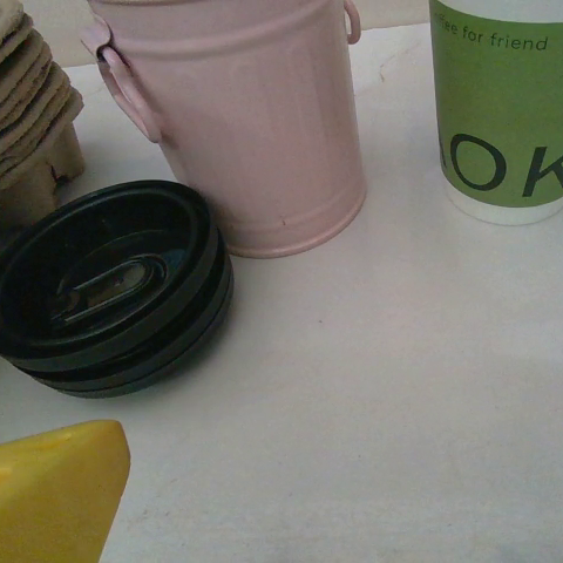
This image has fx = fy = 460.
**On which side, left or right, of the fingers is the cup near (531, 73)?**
Right

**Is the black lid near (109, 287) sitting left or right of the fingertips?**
Left

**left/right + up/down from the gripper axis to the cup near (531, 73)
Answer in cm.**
5.9 cm right, 6.6 cm up

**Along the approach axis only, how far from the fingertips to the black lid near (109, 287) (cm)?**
Roughly 9.6 cm

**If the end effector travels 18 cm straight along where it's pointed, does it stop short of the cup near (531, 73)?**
No

